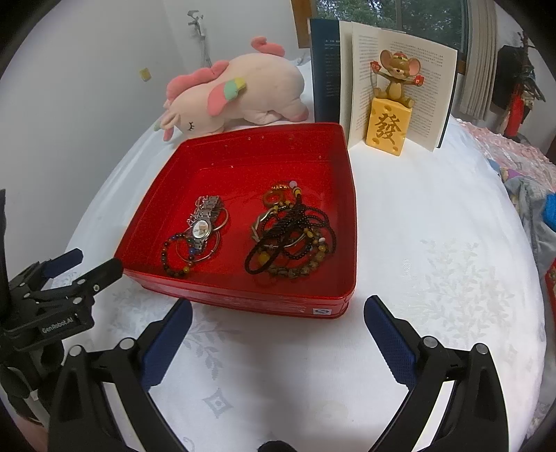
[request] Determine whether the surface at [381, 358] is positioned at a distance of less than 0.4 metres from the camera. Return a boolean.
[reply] true
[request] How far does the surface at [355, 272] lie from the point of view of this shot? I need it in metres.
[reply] 0.139
